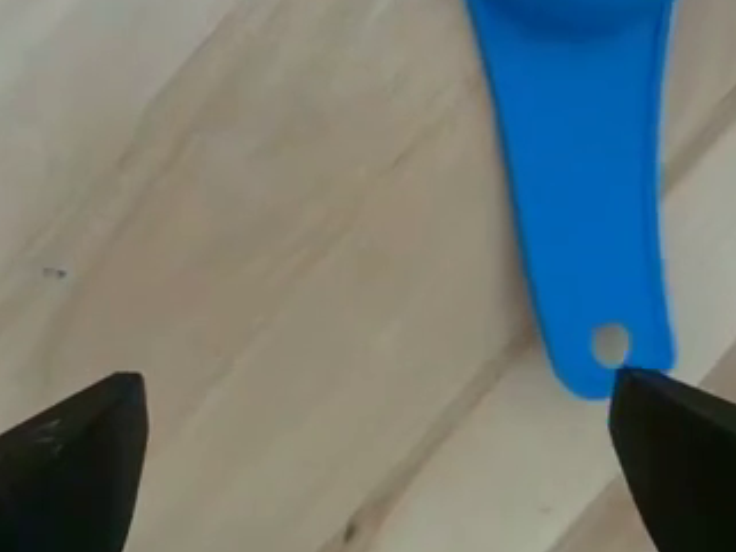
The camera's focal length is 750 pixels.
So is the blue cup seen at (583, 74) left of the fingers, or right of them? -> Right.
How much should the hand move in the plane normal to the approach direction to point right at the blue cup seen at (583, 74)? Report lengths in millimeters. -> 46 mm right, then 42 mm up.
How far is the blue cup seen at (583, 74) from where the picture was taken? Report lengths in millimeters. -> About 157 mm.
